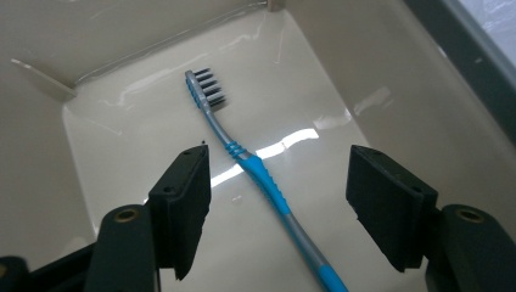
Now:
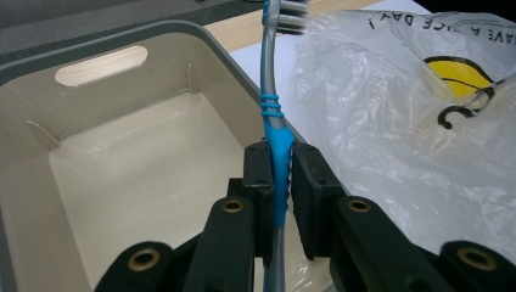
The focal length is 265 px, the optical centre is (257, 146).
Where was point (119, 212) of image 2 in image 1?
hidden
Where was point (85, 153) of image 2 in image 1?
[110, 110]
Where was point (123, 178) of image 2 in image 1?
[162, 155]
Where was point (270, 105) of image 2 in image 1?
moved
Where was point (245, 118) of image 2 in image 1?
[381, 71]
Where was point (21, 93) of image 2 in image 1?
out of view
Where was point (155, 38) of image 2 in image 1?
out of view
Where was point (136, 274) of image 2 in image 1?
on the gripper
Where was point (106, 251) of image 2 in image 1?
hidden
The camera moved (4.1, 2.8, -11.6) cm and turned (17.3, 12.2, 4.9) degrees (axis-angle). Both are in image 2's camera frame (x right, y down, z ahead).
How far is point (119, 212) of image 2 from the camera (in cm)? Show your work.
In image 1: hidden, so can't triangulate
Estimated depth ≈ 23.9 cm
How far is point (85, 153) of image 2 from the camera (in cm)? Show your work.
In image 1: (110, 110)
Lens distortion: small
Without the rotation = (110, 110) rotated by (-17.3, -12.2, -4.9) degrees = (23, 209)
Shift in x = 23 − 85 = -62 px
Pixels from centre = 23 − 257 = -234 px
Depth = (focal length × move right − pixels from centre × move ahead) ÷ shift = (265 × 4.1 − (-234) × (-11.6)) ÷ (-62) = (1086.5 − 2714.4) ÷ (-62) = -1627.9 ÷ (-62) = 26.3 cm
